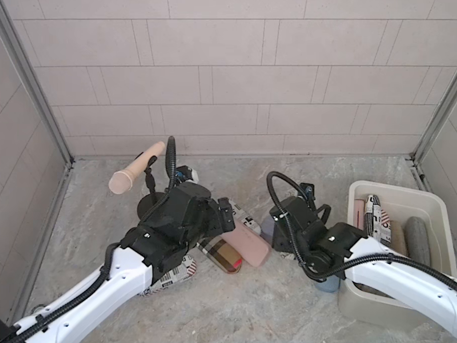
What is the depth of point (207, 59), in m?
1.00
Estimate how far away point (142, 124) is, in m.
1.16
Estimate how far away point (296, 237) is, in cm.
62.4
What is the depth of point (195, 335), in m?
0.85
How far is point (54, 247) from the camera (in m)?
1.00
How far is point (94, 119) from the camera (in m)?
1.14
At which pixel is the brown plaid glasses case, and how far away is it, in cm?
(216, 247), 96.4 cm
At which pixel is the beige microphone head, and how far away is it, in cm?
(121, 181), 82.4 cm
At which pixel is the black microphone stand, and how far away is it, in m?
(150, 181), 0.986 m
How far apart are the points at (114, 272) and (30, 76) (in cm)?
74.7
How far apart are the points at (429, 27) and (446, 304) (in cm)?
75.4
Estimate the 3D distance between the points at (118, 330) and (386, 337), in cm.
62.3
